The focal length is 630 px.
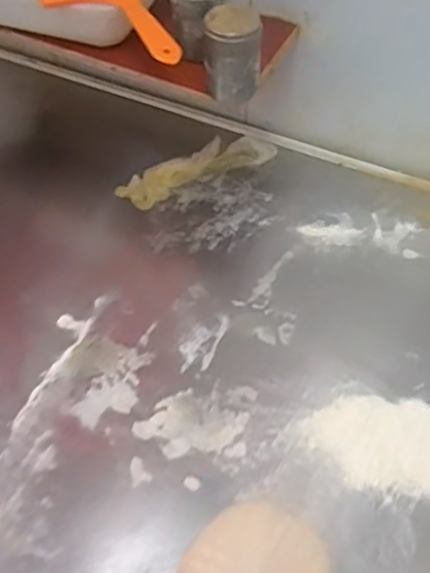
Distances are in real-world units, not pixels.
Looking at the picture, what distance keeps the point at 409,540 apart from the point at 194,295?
1.299 ft

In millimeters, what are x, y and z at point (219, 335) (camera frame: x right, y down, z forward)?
(6, 63, 821)

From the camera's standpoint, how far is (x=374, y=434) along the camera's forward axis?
2.386ft

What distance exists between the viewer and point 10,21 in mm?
941

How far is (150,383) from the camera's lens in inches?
30.80

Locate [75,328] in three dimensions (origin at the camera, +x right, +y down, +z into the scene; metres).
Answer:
(-0.182, 0.054, 0.837)

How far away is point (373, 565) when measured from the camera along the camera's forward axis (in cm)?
64.2

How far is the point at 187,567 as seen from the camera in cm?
61.4

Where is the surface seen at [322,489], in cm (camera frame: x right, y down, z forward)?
(11.7, 22.0, 69.2)

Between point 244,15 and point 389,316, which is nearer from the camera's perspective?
point 244,15

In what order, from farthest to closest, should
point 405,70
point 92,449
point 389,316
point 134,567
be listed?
point 405,70 > point 389,316 > point 92,449 > point 134,567

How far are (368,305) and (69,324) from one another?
15.67 inches

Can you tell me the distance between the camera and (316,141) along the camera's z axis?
3.457 feet

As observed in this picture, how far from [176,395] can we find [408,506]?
0.289m

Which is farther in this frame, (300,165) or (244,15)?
(300,165)

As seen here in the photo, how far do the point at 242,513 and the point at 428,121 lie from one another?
0.652 m

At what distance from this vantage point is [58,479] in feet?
2.323

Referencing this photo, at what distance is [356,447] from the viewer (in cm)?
71.8

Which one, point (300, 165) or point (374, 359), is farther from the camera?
point (300, 165)

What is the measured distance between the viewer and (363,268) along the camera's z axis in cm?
89.3

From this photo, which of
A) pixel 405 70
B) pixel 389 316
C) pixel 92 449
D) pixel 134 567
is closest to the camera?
pixel 134 567

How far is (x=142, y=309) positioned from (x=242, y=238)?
0.615 ft

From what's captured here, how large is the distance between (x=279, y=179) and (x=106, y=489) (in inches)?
21.42
